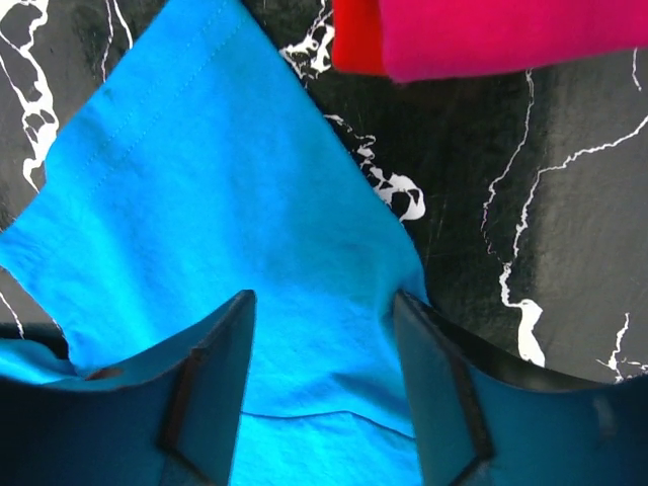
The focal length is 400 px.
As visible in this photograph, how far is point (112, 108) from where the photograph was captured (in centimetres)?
13.9

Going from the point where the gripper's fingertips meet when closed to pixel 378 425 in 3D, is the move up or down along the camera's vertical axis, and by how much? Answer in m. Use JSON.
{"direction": "down", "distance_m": 0.062}

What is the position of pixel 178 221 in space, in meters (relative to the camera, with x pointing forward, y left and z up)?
(0.153, 0.058, 0.010)

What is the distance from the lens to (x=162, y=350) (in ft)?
0.292

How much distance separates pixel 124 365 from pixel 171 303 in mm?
97

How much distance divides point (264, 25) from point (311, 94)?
0.024m

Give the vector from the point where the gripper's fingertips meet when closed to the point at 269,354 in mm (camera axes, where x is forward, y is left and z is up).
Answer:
(25, 24, -28)

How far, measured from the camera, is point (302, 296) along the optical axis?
0.157 meters

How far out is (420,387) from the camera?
107 mm

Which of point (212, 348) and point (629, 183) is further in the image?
point (629, 183)

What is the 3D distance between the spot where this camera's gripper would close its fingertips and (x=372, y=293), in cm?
1.9

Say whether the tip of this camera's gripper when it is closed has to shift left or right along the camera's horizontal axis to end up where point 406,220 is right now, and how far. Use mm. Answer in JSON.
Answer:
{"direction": "right", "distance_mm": 29}

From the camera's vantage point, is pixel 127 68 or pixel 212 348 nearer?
pixel 212 348

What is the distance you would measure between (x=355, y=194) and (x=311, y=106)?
0.105ft

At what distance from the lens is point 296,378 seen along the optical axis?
6.98 inches

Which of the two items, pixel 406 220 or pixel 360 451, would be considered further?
pixel 360 451

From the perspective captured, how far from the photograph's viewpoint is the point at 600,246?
12.8 cm

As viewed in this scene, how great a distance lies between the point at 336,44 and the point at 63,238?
0.146 metres

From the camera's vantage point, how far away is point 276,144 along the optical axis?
133 millimetres

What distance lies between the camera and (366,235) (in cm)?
14.1

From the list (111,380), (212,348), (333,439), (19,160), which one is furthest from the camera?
(333,439)

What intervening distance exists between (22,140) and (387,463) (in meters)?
0.215

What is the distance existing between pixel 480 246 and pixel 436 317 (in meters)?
0.039

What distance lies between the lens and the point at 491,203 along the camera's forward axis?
0.422 ft

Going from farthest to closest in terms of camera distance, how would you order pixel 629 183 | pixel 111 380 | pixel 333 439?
pixel 333 439 > pixel 629 183 > pixel 111 380

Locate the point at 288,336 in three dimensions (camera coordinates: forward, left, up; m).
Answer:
(0.167, 0.017, -0.038)

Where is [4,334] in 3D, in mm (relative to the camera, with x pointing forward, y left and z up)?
(212, 175, -47)
